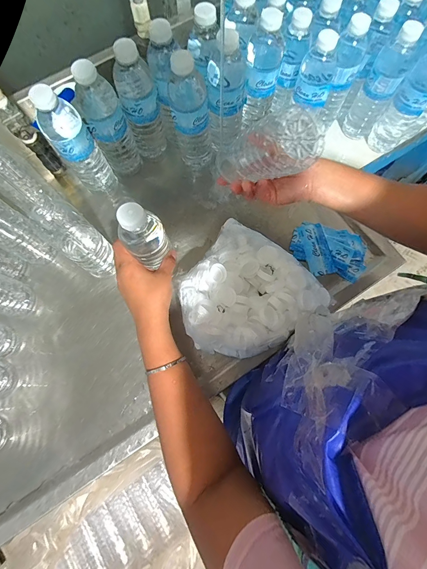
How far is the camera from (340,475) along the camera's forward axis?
182 mm

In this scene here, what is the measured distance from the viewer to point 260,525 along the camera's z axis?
0.724 feet

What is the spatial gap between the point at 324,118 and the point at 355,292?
385 mm

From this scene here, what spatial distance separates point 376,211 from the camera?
1.259 feet

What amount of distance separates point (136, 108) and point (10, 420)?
551mm

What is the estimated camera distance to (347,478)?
18.0 centimetres

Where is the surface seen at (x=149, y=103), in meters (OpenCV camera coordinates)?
(-0.102, -0.291, 0.458)

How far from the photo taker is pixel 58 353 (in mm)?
493

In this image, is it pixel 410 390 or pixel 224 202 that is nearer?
pixel 410 390

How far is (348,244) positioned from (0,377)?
25.67 inches

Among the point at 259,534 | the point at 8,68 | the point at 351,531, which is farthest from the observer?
the point at 8,68

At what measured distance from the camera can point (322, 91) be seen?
50.4 cm

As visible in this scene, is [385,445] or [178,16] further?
[178,16]

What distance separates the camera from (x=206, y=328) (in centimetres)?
42.1

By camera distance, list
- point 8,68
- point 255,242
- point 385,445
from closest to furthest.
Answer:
point 385,445, point 255,242, point 8,68

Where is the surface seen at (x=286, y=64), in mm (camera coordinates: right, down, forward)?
(131, -395, 509)

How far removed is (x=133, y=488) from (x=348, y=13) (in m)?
1.215

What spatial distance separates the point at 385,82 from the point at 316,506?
638mm

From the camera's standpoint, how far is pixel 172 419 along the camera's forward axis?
32.7 centimetres

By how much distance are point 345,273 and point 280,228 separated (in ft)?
0.480

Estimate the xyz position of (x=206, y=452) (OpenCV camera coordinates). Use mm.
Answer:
(-8, 184, 315)

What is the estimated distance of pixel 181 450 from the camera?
0.314m

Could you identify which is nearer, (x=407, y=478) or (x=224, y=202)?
(x=407, y=478)
